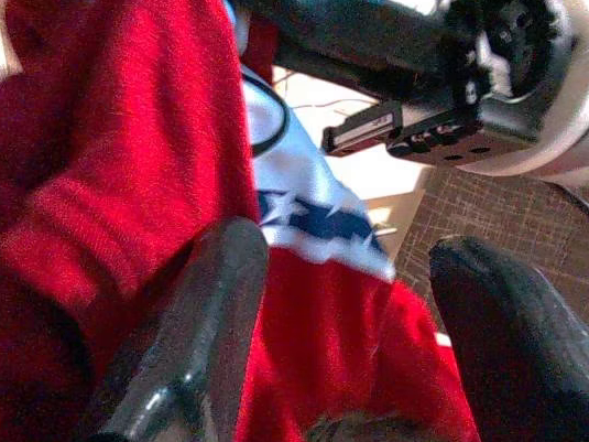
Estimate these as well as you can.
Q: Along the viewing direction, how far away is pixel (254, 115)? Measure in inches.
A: 4.4 inches
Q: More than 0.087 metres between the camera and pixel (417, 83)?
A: yes
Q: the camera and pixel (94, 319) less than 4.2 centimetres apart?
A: no
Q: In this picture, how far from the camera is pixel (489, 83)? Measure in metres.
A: 0.112 metres
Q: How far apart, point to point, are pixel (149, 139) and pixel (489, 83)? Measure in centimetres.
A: 8.5 centimetres
